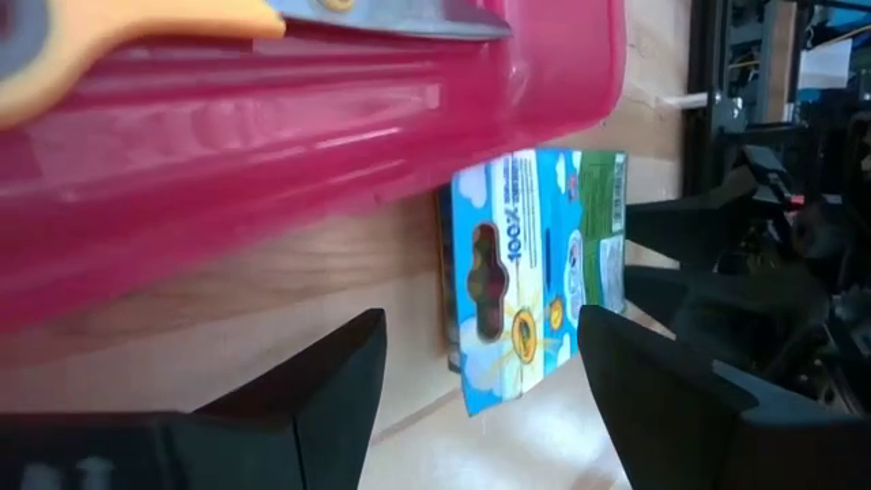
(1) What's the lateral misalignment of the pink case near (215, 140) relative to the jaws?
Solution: 5.1 cm to the left
